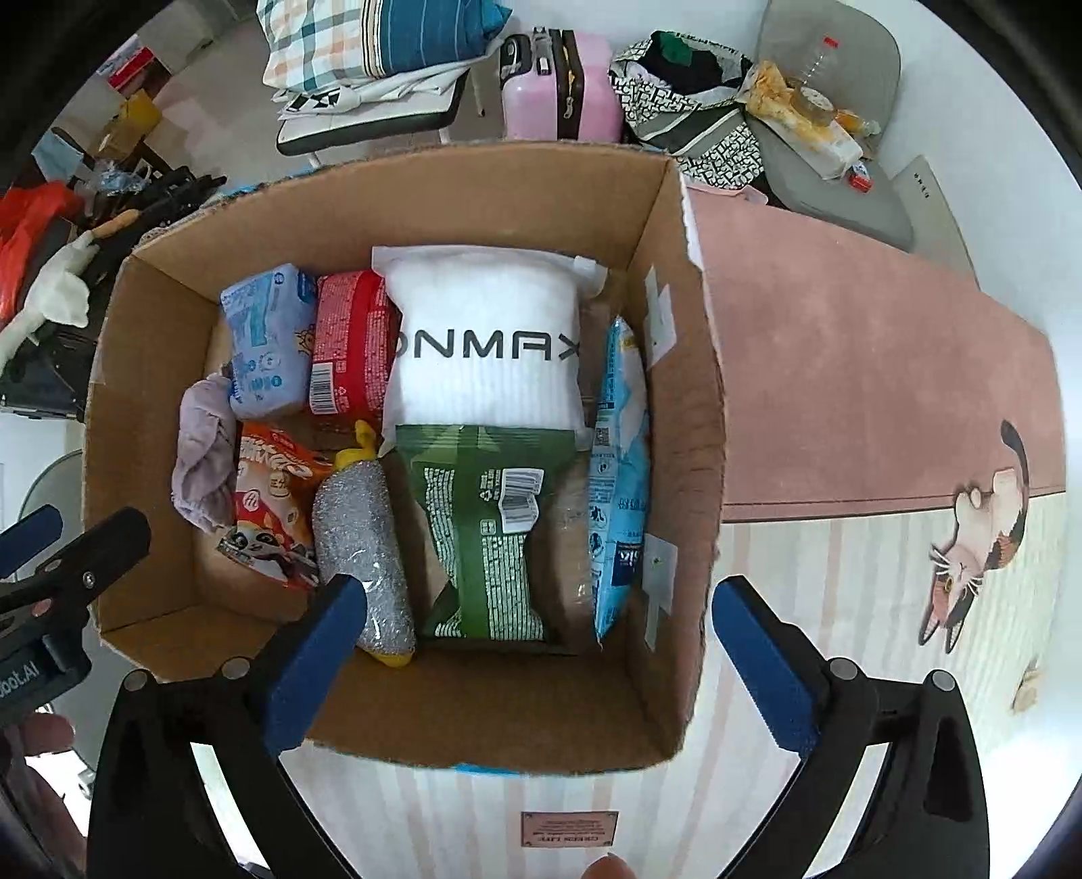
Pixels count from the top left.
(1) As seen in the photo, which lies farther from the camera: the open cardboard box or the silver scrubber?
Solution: The silver scrubber.
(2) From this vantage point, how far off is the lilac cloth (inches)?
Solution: 8 inches.
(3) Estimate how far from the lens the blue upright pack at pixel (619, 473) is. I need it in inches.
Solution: 8 inches.
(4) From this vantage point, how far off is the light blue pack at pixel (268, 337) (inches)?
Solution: 8 inches.
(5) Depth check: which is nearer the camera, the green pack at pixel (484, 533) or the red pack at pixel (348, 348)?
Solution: The green pack.
